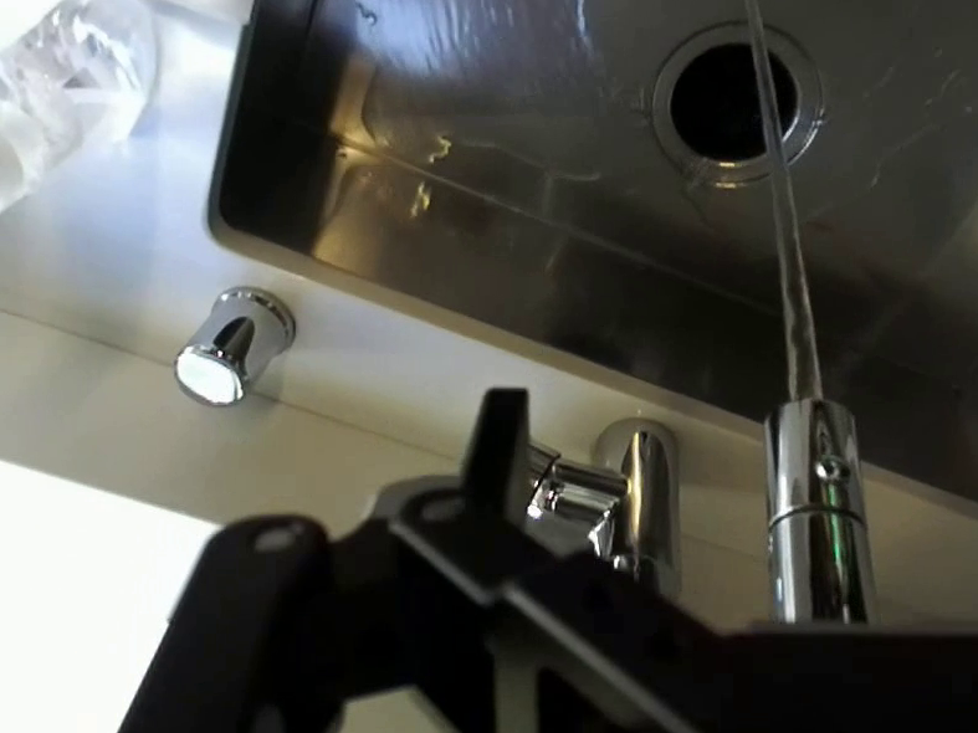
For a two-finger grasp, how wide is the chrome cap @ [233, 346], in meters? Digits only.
0.041
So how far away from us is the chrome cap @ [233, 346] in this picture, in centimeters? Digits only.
49.0
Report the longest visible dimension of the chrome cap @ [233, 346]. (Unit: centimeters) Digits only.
7.3
